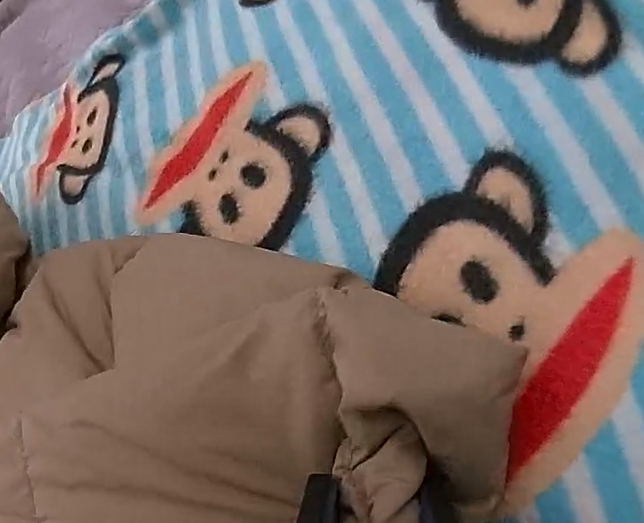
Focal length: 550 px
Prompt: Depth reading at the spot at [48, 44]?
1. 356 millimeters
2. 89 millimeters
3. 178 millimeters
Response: 1. 356 millimeters

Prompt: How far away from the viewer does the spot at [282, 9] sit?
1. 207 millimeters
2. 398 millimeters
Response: 1. 207 millimeters

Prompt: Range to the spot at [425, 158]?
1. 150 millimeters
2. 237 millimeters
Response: 1. 150 millimeters

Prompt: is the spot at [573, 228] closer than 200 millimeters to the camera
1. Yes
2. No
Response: 1. Yes

